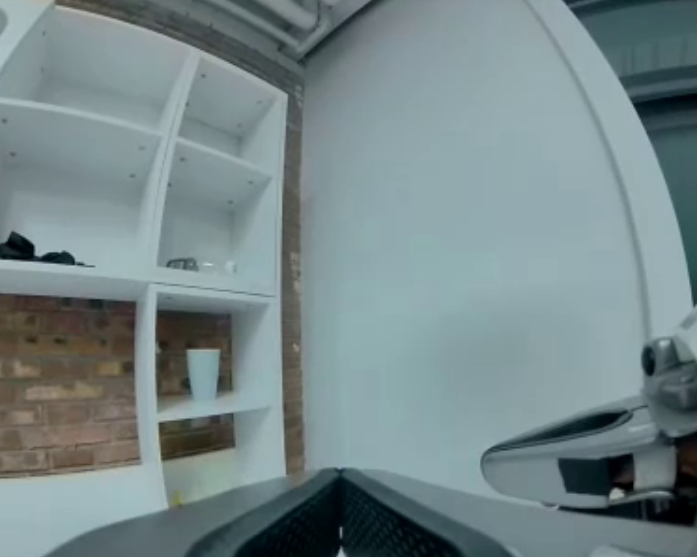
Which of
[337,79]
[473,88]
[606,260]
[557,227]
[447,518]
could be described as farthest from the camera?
[337,79]

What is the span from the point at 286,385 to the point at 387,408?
1.381 feet

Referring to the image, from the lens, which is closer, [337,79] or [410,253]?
[410,253]

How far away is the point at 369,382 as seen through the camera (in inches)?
34.28

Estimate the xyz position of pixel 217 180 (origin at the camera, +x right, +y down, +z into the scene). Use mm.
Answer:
(-351, -277, 733)

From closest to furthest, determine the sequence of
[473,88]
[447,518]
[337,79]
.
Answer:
1. [447,518]
2. [473,88]
3. [337,79]

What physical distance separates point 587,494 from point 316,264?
1.09 m

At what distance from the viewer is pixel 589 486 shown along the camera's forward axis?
82mm

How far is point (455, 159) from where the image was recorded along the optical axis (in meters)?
0.83

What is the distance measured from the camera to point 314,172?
124.4cm

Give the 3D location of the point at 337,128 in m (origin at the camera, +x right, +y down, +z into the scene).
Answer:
(-0.048, -0.663, 1.210)

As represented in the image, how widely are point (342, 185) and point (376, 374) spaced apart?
728 millimetres

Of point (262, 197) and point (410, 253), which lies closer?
point (262, 197)

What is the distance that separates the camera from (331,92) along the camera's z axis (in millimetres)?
1299

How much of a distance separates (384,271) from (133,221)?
0.75 m

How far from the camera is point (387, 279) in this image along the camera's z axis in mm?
902

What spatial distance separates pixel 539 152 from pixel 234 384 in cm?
107.7

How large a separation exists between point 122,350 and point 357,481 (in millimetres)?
842

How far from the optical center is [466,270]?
748 millimetres

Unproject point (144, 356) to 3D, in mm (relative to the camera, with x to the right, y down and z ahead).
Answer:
(-398, 135, 463)

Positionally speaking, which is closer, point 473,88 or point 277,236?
point 277,236

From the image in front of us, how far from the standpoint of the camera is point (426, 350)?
30.34 inches

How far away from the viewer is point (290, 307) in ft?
3.64
